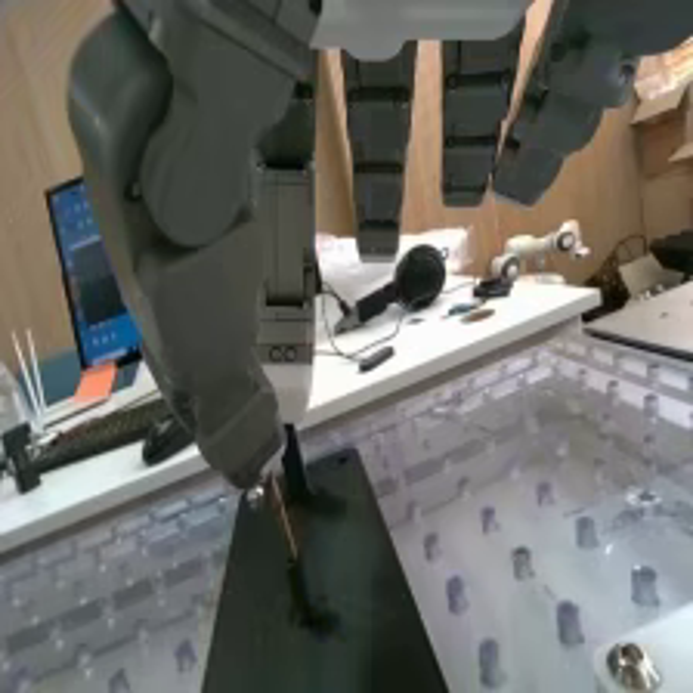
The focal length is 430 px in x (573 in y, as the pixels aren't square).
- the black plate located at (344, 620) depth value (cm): 14
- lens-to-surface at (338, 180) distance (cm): 248
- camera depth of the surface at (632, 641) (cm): 10
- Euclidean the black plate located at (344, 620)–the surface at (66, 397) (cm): 252
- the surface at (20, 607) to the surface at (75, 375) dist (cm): 232
